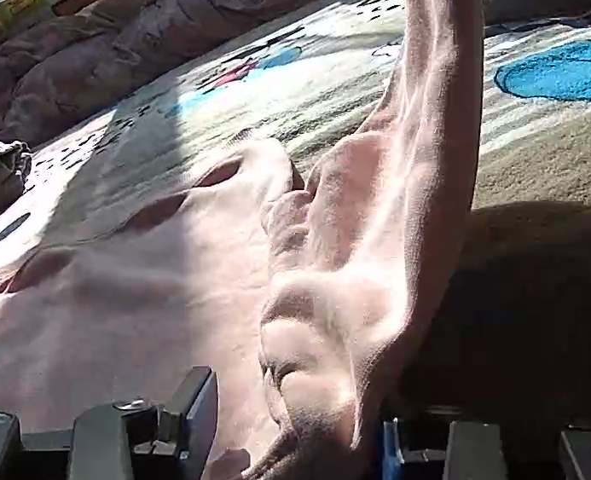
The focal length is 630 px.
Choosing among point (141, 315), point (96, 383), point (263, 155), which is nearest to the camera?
point (96, 383)

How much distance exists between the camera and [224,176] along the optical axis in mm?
377

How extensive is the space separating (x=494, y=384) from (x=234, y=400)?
67mm

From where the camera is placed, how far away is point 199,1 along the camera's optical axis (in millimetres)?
1422

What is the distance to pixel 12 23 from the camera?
5.620 ft

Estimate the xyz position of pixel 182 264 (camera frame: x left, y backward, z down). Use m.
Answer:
(0.052, -0.289, 0.011)

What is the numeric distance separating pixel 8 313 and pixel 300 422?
0.901 feet

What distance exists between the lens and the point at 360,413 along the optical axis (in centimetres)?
11.6

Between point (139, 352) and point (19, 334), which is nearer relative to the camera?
point (139, 352)

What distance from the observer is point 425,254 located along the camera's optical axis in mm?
121

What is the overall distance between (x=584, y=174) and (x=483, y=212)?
0.04 m

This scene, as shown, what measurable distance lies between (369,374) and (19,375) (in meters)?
0.20

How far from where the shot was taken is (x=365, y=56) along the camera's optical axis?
528mm

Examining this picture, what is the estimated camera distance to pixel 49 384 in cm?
23.5

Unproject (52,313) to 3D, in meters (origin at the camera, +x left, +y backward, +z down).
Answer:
(0.122, -0.303, 0.037)

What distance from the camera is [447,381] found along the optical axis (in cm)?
14.5

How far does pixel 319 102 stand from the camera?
0.46 meters

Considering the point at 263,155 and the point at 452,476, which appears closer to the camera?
the point at 452,476

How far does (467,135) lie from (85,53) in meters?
1.56

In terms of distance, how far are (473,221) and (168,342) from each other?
11.5 cm

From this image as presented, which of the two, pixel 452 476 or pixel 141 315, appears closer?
pixel 452 476

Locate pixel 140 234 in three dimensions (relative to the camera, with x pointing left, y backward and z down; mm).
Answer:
(89, -359, -3)

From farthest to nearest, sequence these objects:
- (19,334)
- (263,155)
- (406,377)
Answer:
(263,155) > (19,334) > (406,377)
